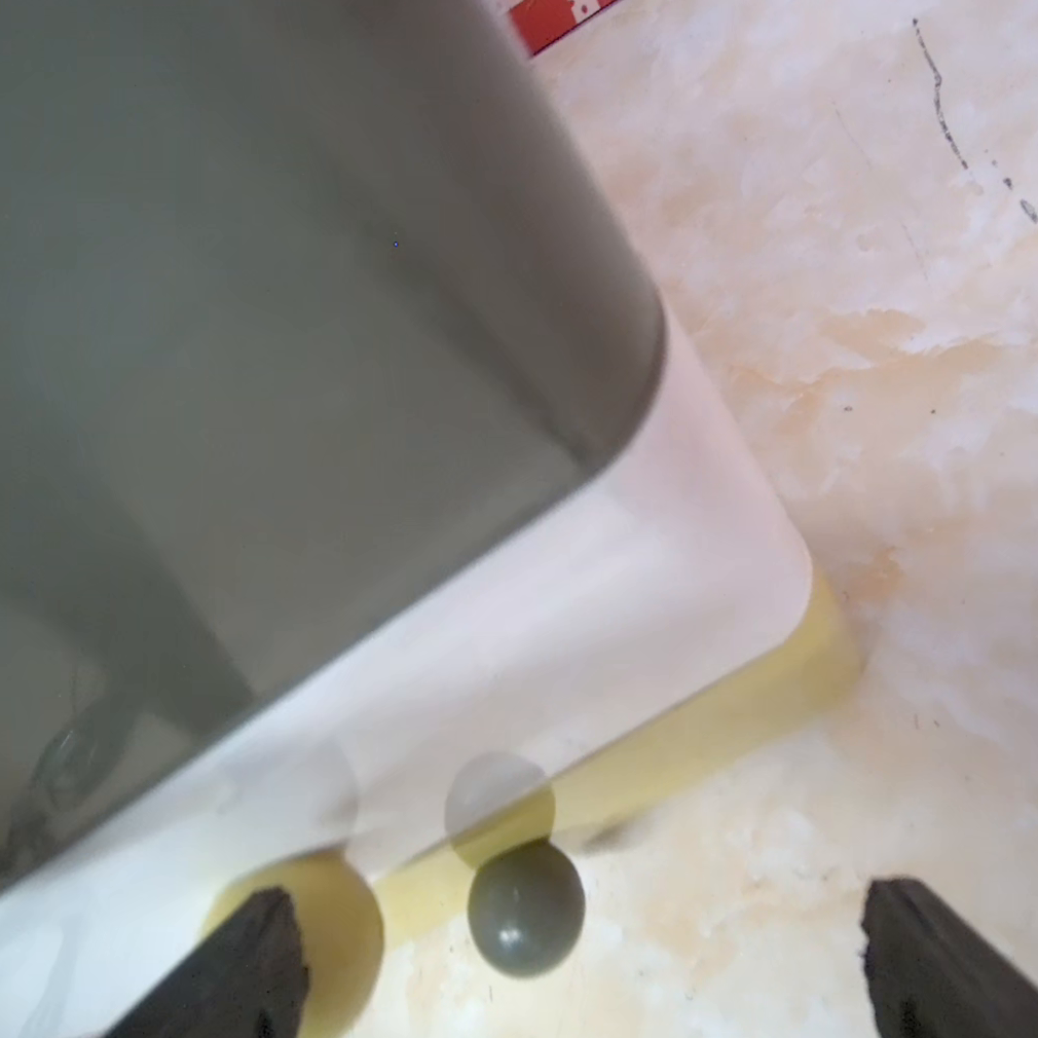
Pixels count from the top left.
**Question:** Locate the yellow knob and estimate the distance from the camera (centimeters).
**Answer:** x=339, y=940, 10.7 centimetres

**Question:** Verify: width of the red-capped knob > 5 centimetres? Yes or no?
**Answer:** not found

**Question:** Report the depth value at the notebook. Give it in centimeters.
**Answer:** not in view

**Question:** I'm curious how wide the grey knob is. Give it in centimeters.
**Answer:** 2.8 centimetres

